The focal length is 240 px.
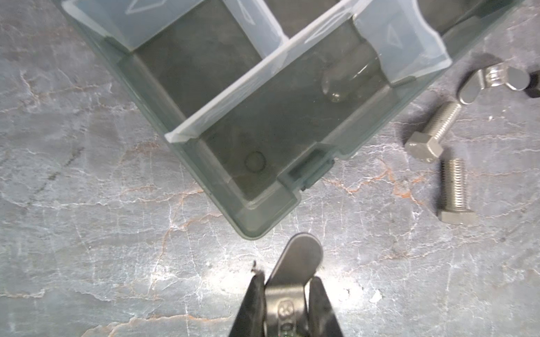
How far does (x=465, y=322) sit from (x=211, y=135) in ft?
0.906

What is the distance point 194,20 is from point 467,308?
32.3 centimetres

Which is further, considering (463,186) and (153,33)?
(463,186)

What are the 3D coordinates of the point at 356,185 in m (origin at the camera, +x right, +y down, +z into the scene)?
(0.071, 0.012, 0.186)

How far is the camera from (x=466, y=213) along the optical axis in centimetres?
17.5

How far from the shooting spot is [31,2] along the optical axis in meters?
0.150

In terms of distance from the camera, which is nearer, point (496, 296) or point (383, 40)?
point (383, 40)

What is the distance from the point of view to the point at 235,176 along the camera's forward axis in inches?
6.81

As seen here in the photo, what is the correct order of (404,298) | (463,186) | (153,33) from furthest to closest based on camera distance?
(404,298) → (463,186) → (153,33)

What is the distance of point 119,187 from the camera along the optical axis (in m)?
0.168

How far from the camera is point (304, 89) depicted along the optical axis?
0.567 feet

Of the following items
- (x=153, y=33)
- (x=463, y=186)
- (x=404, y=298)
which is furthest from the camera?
(x=404, y=298)

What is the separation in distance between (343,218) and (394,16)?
0.138m

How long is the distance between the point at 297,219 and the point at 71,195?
15.4 centimetres

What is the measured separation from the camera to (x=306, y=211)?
184 millimetres

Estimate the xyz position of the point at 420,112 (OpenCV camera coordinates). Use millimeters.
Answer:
(127, -44, 186)

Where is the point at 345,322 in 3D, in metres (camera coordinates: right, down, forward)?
(0.063, 0.119, 0.198)

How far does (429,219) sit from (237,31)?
0.695 ft

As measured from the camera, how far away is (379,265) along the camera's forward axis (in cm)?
19.6

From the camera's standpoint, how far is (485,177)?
20.0cm

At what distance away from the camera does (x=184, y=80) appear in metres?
0.161

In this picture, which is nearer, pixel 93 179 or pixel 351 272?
pixel 93 179

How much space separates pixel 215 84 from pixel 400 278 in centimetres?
21.1
